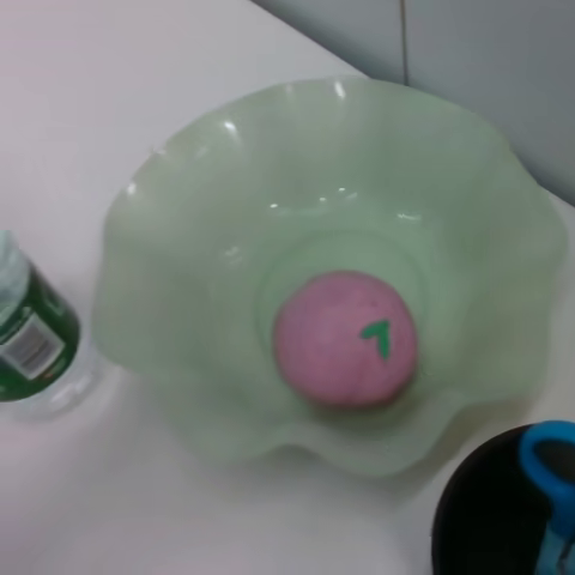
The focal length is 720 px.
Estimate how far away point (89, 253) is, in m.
0.407
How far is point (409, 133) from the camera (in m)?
0.384
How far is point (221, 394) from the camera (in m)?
0.338
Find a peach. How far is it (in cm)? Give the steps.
Position in the image: (345, 338)
Endpoints: (273, 339), (416, 339)
Span in the image = 416 - 273 = 143 px
Actual span: about 6.4 cm
Distance from the camera = focal length * actual span / span in the image = 720 * 6.4 / 143 = 32.2 cm
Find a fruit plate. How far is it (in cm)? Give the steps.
Position in the image: (180, 229)
Endpoints: (104, 242), (551, 302)
Span in the image = sqrt((551 - 104)^2 + (302 - 242)^2) = 451 px
Actual span: about 21.3 cm
Distance from the camera = focal length * actual span / span in the image = 720 * 21.3 / 451 = 34.0 cm
